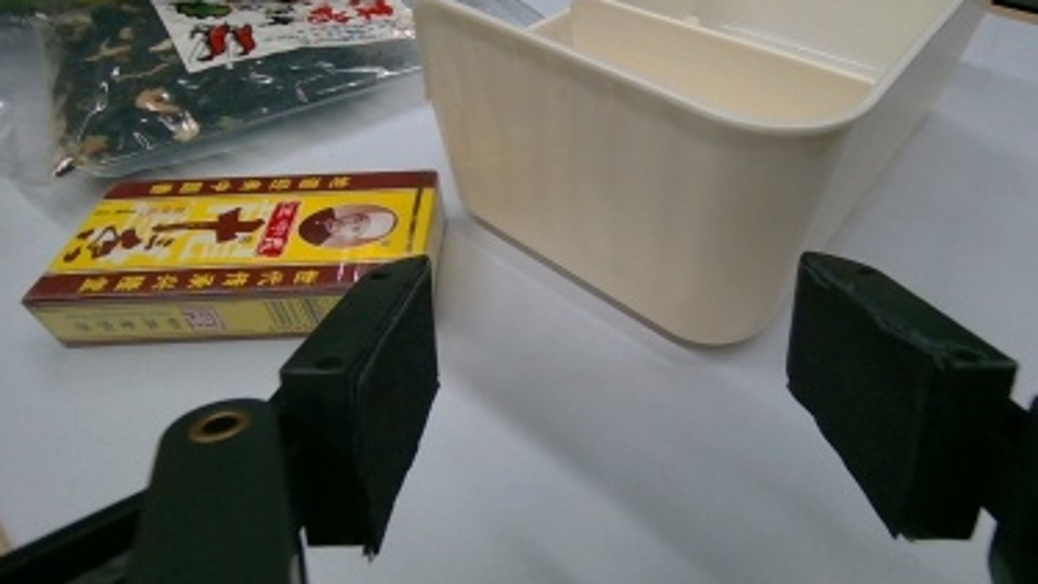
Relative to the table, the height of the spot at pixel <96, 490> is 0.0 cm.
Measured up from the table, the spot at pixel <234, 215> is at 2.3 cm.
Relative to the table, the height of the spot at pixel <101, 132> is 2.1 cm.
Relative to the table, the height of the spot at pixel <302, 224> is 2.3 cm.
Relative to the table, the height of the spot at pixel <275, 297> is 2.1 cm.
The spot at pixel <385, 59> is 1.6 cm above the table.
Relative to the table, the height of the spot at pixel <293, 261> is 2.4 cm.
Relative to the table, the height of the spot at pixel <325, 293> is 2.2 cm.
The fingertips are 7.8 cm off the table.
